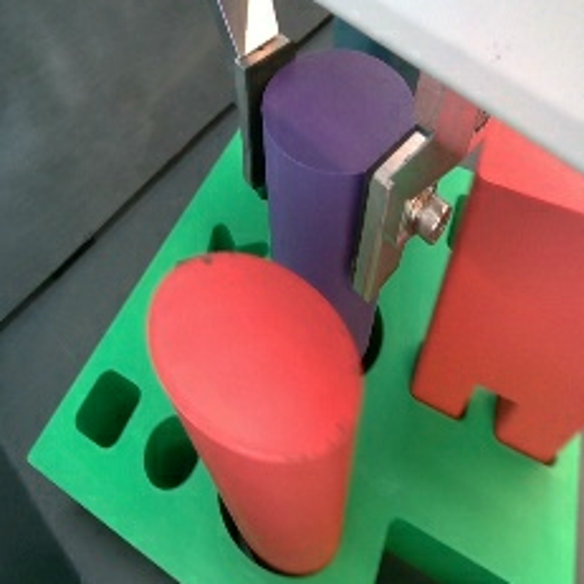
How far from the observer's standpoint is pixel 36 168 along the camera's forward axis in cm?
29.1

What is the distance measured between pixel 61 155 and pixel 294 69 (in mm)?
236

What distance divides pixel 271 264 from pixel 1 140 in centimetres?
28.2

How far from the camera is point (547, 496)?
0.164m

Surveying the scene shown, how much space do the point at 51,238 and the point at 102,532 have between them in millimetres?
170

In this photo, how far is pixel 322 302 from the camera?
0.304ft

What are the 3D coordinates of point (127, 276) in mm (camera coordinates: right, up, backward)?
(-124, 9, -297)

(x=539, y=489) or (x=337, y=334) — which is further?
(x=539, y=489)

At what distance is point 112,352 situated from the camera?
209 mm

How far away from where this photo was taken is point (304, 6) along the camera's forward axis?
0.427 m

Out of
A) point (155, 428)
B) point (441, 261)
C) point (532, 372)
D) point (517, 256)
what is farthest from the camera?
point (441, 261)

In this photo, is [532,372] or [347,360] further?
[532,372]

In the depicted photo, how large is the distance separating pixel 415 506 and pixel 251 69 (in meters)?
0.145

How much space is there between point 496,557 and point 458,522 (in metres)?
0.016

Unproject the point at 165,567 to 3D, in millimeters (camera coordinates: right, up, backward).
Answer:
(-52, -85, -160)

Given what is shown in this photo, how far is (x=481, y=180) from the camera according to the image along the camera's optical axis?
110mm

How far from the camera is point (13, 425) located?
0.246 metres

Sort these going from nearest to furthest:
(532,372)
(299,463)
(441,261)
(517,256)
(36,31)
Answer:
(299,463)
(517,256)
(532,372)
(441,261)
(36,31)

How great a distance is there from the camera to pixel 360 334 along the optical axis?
17.6cm

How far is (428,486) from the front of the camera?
6.65 inches

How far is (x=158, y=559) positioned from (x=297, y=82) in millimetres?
152

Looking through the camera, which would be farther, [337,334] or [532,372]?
[532,372]

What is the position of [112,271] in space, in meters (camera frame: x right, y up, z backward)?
(-0.137, 0.012, -0.300)
